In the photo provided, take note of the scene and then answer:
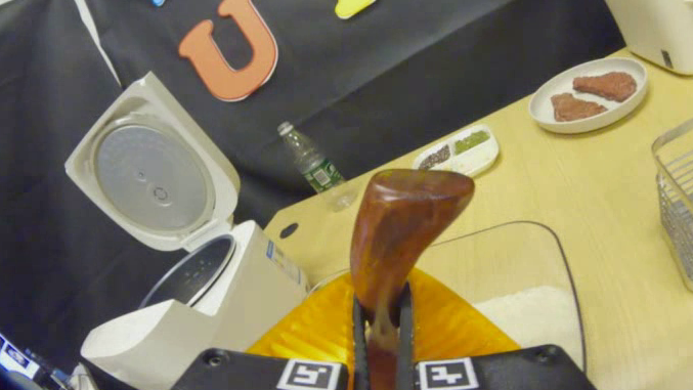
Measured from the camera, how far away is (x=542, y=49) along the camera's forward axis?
55.7 centimetres

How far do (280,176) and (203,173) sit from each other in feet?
1.737

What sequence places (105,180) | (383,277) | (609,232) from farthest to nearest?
(105,180) → (609,232) → (383,277)

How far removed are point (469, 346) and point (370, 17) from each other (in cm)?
76.3

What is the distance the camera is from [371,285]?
0.361 ft

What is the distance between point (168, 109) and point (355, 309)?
0.348m

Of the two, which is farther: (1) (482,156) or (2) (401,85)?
(2) (401,85)

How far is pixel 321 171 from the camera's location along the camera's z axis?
65.8 centimetres

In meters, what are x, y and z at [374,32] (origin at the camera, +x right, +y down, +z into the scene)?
(0.058, -0.421, 0.668)

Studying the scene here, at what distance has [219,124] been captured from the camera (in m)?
0.873

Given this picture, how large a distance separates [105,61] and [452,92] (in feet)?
3.615

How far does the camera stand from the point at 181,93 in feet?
2.754

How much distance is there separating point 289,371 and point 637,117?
0.489 m

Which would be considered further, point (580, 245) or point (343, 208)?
point (343, 208)

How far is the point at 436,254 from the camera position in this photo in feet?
1.275

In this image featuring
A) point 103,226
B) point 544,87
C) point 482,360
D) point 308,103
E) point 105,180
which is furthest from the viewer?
point 103,226

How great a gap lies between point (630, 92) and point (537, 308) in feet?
1.221

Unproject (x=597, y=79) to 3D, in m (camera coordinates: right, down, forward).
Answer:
(0.417, -0.199, 0.396)

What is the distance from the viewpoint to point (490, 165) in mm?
469

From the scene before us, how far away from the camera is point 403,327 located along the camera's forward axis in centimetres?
9.9

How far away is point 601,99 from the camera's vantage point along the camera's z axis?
376 millimetres

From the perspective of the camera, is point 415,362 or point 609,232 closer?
point 415,362

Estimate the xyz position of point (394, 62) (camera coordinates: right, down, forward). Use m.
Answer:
(0.108, -0.341, 0.691)
